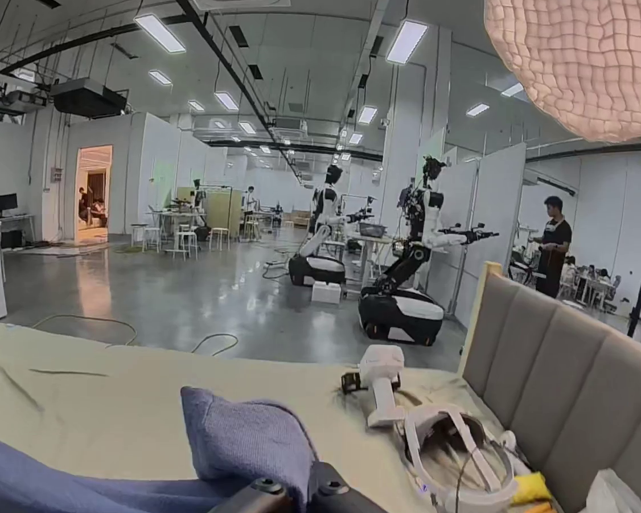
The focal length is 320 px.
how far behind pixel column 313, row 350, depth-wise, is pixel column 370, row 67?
approximately 377 centimeters
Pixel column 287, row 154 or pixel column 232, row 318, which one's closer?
pixel column 232, row 318
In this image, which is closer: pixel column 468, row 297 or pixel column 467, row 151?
pixel column 468, row 297
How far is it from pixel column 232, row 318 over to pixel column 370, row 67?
approximately 576 centimeters
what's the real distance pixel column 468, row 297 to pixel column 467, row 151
approximately 479 centimeters
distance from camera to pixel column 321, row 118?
approximately 748 centimeters
